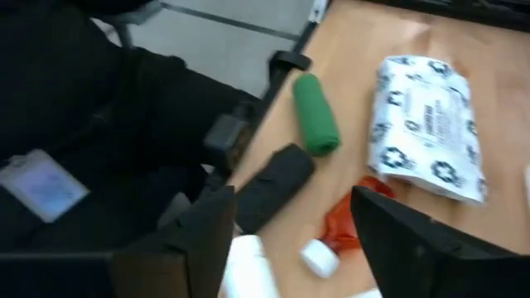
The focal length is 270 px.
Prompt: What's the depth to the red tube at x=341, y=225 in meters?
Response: That's 0.239 m.

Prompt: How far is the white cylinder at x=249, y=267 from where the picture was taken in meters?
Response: The white cylinder at x=249, y=267 sits about 0.209 m away.

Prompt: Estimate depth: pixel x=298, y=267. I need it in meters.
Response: 0.244 m from the camera.

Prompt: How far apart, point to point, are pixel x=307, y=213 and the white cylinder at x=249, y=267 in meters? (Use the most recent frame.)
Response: Around 0.088 m.

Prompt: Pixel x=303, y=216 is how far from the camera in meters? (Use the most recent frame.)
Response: 0.270 m, roughly.

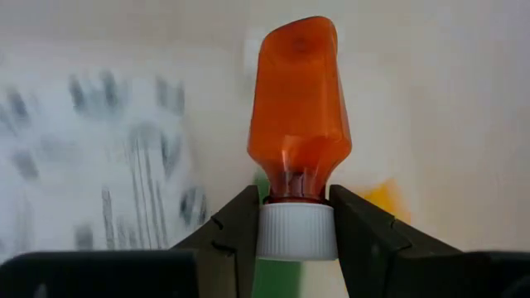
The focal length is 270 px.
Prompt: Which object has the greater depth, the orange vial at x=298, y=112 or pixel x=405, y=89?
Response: That's pixel x=405, y=89.

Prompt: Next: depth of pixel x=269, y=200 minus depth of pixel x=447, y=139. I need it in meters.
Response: That's about -0.140 m.

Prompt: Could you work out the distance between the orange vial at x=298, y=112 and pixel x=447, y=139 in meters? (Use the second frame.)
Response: Around 0.202 m, point to point.

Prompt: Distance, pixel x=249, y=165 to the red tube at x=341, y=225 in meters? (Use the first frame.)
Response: Straight line: 0.120 m.

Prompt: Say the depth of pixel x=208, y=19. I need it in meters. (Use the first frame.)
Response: It's about 1.867 m away.

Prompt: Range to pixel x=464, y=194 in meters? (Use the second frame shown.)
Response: Around 0.224 m.

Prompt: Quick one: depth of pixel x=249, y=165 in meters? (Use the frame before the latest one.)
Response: Roughly 0.305 m.

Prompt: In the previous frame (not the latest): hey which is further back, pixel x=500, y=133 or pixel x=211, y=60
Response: My answer is pixel x=211, y=60.

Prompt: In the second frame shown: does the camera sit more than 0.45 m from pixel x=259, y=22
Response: No

